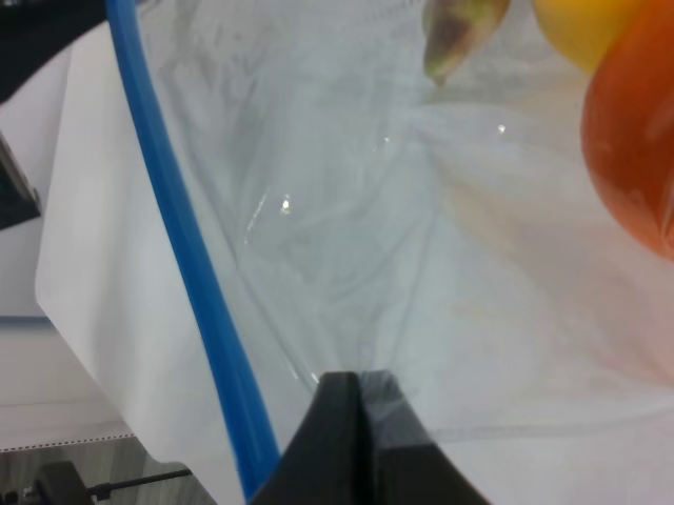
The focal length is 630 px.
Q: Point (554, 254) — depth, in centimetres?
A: 25.1 centimetres
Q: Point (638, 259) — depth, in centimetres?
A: 22.6 centimetres
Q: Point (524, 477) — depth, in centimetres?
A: 24.5 centimetres
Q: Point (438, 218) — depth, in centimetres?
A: 30.0 centimetres
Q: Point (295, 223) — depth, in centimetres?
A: 37.3 centimetres
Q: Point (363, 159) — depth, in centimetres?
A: 34.1 centimetres
